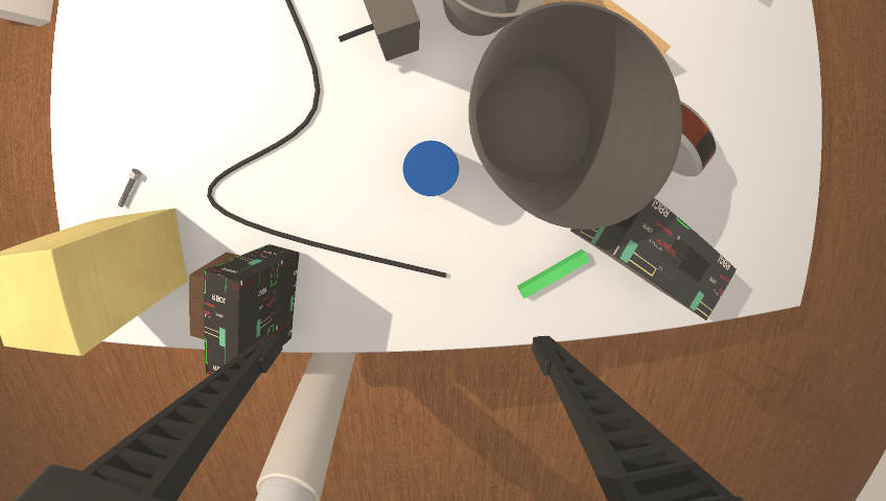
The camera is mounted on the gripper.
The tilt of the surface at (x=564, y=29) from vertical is 8°.
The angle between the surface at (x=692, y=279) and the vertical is 90°.
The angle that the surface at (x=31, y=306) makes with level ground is 0°.
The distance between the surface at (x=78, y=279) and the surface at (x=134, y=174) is 17.3 centimeters.
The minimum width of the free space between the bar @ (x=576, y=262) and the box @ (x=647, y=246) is 1.0 centimeters.
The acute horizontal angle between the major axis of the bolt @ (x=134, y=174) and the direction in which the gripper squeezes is 49°.
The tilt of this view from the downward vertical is 15°.
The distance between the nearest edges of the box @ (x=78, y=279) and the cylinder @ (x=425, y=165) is 25.4 centimeters.
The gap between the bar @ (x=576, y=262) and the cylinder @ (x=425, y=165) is 13.1 centimeters.
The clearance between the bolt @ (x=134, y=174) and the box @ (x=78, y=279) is 1.0 centimeters.
